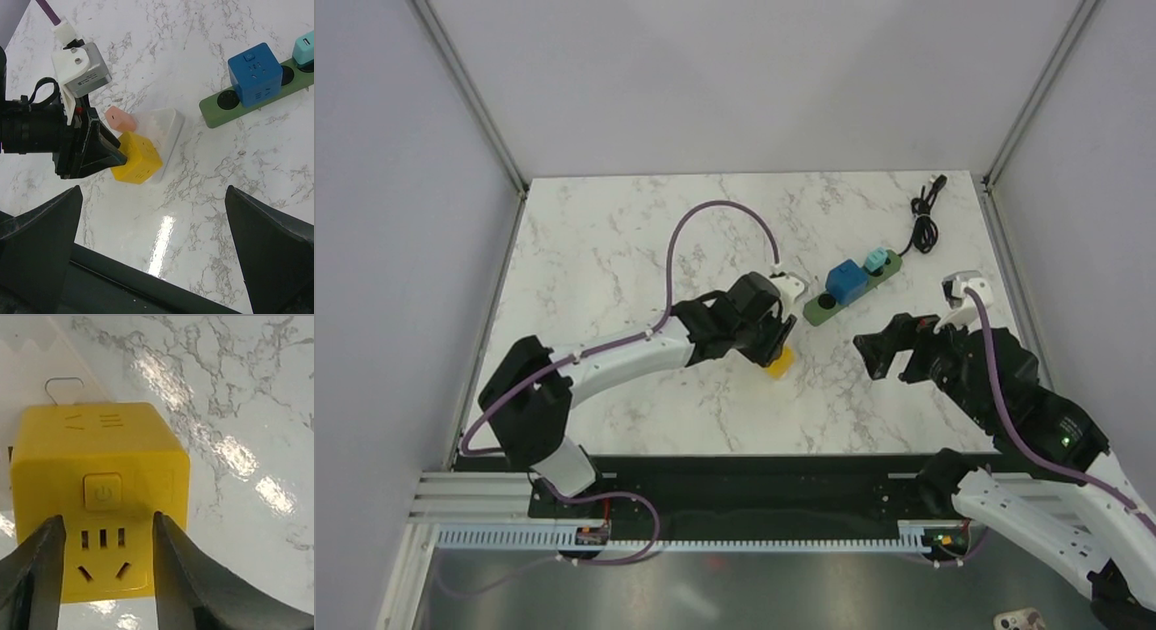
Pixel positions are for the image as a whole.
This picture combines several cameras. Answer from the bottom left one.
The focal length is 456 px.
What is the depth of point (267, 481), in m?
0.256
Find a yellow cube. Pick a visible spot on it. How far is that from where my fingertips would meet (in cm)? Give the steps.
Where the fingertips would meet: at (107, 527), depth ≈ 14.9 cm
Yellow cube: at (100, 492), depth ≈ 14.8 cm
Ahead = object depth - fingertip depth = 14.8 - 14.9 = -0.1 cm
Right of the fingertips ≈ -0.2 cm
Down from the fingertips ≈ -1.1 cm
Straight-line distance = √(ahead² + right² + down²) = √((-0.1)² + (-0.2)² + (-1.1)²) = 1.1 cm
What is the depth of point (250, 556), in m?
0.263
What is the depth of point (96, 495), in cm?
14.8
